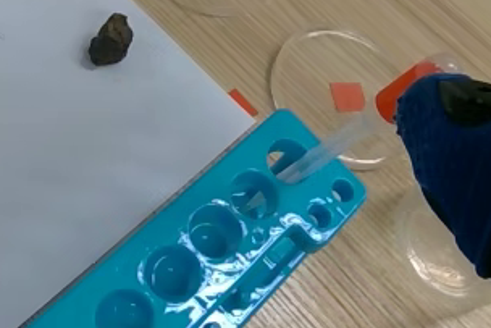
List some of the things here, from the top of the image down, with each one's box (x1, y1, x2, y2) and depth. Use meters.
1. dark rock: [89, 13, 132, 66]; 0.325 m
2. clear petri dish: [270, 29, 401, 171]; 0.374 m

